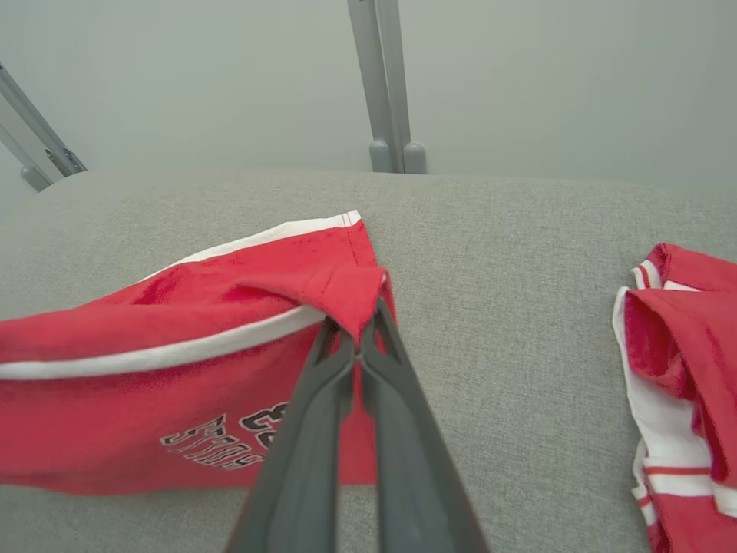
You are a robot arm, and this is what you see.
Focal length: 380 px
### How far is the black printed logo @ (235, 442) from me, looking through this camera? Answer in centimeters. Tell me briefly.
The camera sees the black printed logo @ (235, 442) at a depth of 16.0cm.

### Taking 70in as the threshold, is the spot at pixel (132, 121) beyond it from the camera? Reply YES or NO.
NO

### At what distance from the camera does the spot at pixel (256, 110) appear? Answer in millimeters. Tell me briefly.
Along the camera's viewing axis, the spot at pixel (256, 110) is 762mm out.

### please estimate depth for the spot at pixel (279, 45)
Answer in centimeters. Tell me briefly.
The camera is separated from the spot at pixel (279, 45) by 64.2cm.

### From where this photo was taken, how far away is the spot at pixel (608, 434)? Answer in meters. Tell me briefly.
Measured from the camera, the spot at pixel (608, 434) is 0.216m away.

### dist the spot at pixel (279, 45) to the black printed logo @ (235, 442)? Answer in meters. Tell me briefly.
Between the spot at pixel (279, 45) and the black printed logo @ (235, 442), the distance is 0.681m.

